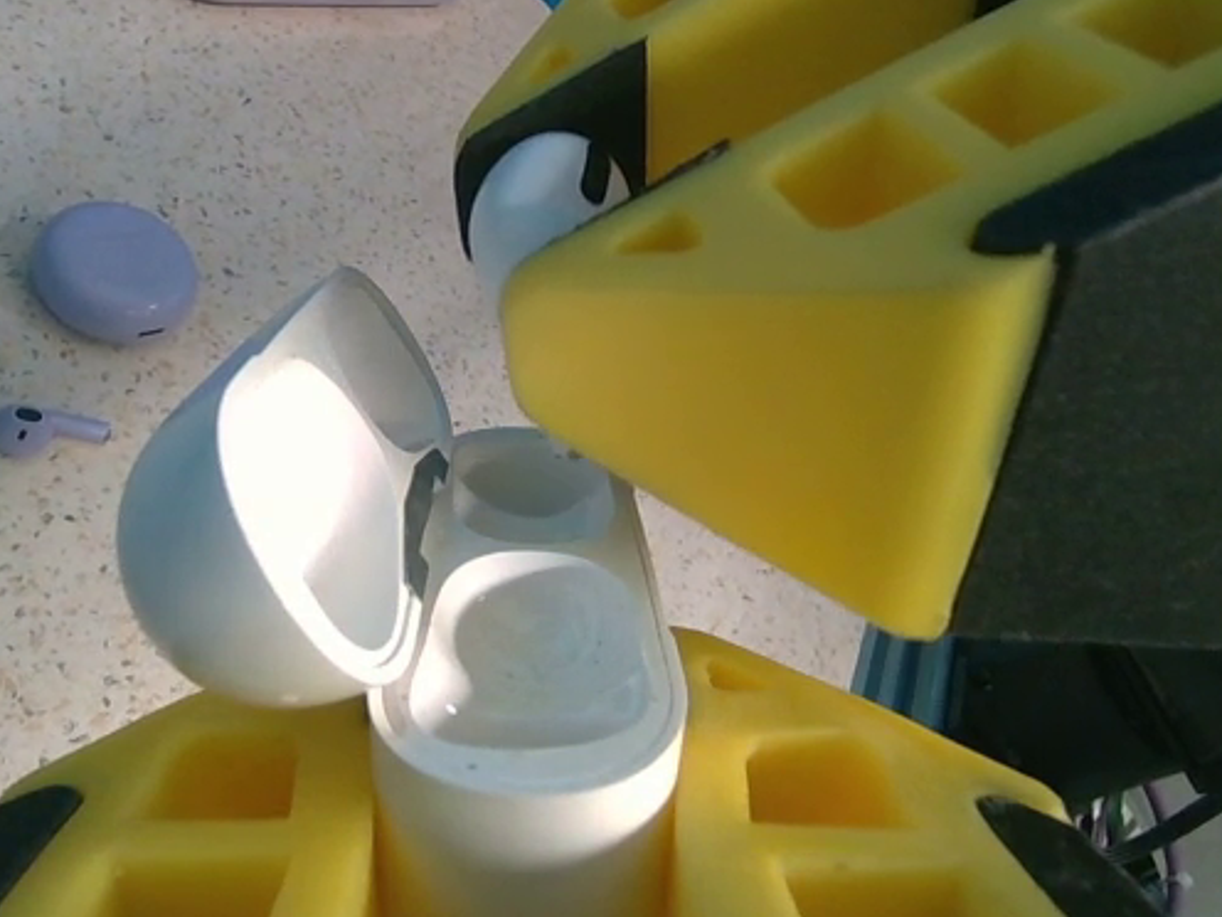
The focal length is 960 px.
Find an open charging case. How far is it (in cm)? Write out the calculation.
Location: (523, 696)
Edges: (198, 387), (658, 814)
Span in pixels = sqrt((658 - 198)**2 + (814 - 387)**2) = 628 px
Real span ~ 4.1 cm
Depth = focal length * real span / span in pixels = 960 * 4.1 / 628 = 6.3 cm
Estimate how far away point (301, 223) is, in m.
0.38
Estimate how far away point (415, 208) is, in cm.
43.0
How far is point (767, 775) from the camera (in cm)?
6.6
